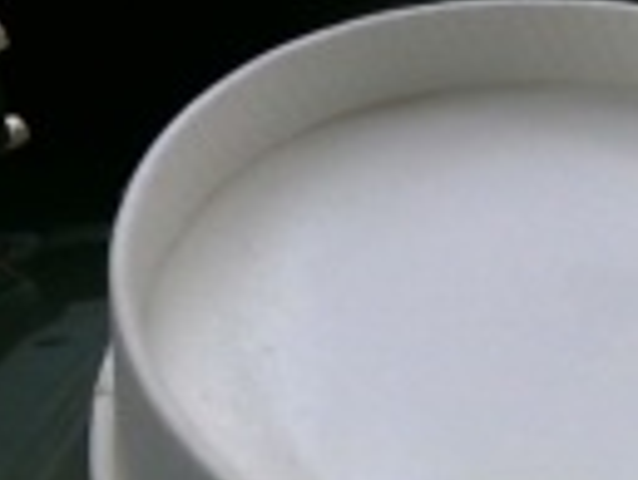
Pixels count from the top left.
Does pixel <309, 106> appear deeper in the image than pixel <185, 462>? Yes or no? yes
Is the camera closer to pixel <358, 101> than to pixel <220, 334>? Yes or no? no
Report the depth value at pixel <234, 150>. around 8.6 centimeters
